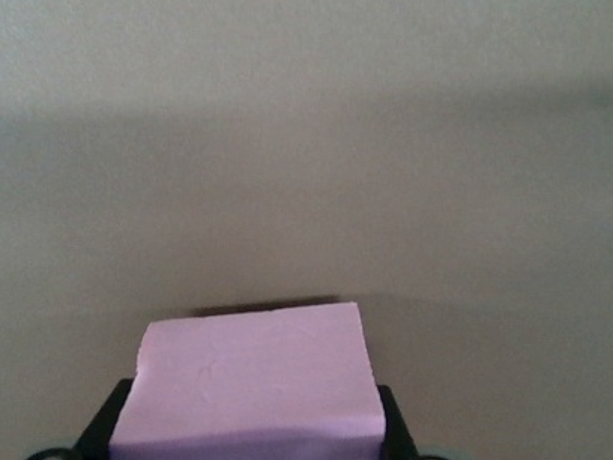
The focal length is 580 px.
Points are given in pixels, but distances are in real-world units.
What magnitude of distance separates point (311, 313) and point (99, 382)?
81 millimetres

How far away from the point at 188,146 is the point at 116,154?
0.022 metres

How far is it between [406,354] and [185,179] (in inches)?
3.56

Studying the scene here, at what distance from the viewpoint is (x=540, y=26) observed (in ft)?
0.535

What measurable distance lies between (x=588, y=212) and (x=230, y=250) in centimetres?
11.1

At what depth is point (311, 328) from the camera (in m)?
0.154

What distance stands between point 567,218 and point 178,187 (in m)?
0.119

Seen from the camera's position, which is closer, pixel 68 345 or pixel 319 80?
pixel 319 80

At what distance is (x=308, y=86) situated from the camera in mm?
166

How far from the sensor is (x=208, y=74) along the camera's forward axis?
16.4cm

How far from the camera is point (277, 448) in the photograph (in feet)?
0.385

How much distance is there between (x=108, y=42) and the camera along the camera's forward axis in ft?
0.526

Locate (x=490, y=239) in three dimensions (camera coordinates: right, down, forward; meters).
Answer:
(0.057, 0.003, 0.182)

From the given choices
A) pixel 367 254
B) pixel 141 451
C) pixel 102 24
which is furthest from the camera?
pixel 367 254

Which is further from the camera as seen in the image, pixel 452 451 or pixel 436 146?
pixel 452 451

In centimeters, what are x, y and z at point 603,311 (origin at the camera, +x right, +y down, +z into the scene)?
(9.6, 2.6, 19.0)

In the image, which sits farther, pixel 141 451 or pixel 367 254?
pixel 367 254

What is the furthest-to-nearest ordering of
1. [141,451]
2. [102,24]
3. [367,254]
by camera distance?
[367,254]
[102,24]
[141,451]

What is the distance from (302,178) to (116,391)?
78 millimetres

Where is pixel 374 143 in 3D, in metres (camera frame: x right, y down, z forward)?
(0.020, -0.026, 0.172)

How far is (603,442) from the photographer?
0.205m

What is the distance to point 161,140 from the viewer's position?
0.169 metres

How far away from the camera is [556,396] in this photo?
199 mm
